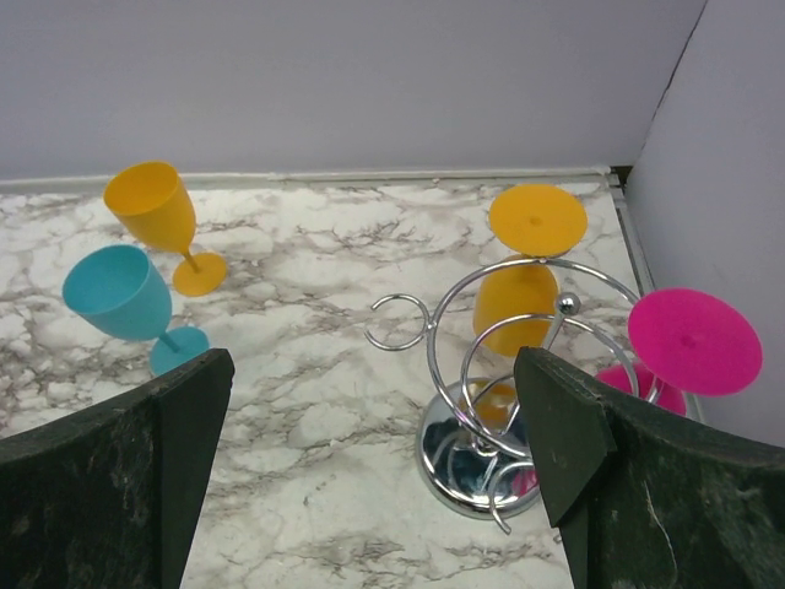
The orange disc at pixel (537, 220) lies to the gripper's right.
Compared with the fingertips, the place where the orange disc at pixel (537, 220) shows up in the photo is higher.
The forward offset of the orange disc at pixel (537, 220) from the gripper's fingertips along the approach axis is 20.3 centimetres.
